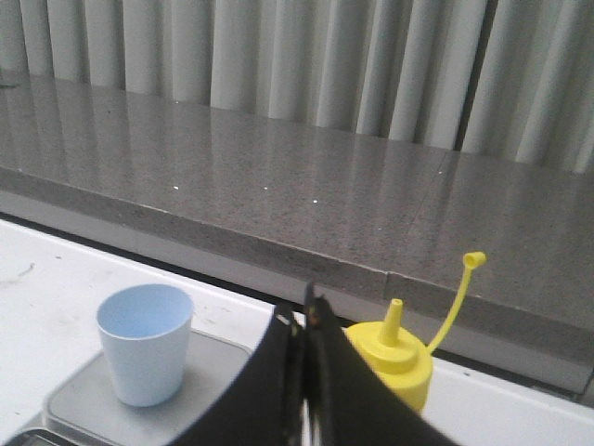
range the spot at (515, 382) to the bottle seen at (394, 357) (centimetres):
31.7
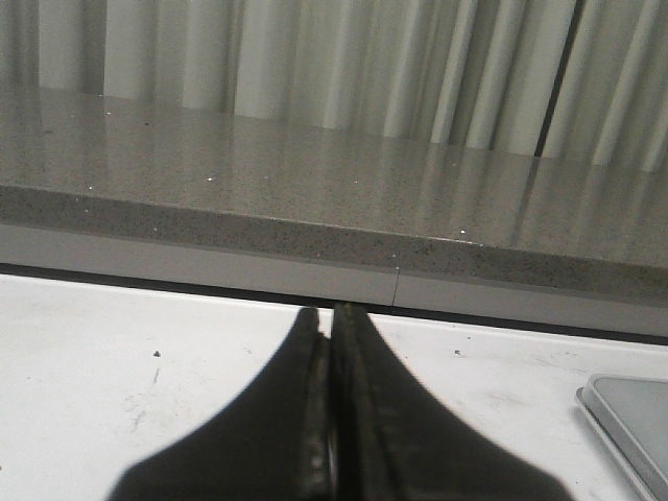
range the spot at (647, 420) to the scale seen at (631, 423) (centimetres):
1.6
